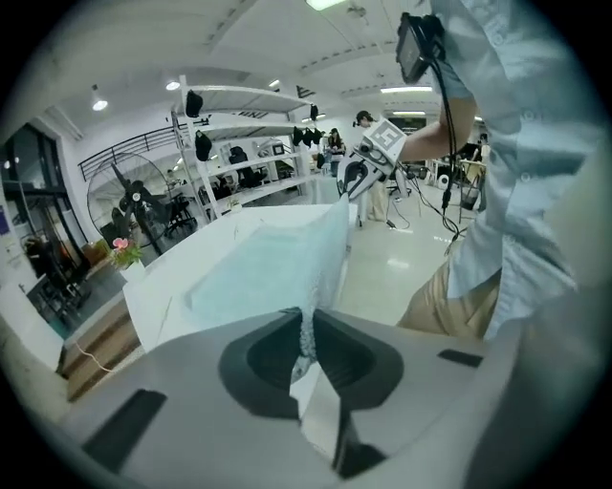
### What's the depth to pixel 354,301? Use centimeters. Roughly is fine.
Estimated at 104 cm.

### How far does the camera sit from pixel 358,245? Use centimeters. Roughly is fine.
Close to 160 cm.

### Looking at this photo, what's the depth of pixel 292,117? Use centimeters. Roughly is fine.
The depth is 222 cm.

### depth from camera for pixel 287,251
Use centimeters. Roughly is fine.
Pixel 287,251 sits about 36 cm away.

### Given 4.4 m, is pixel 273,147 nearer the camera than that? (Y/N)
Y

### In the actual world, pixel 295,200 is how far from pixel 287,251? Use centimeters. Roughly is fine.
About 263 cm apart.

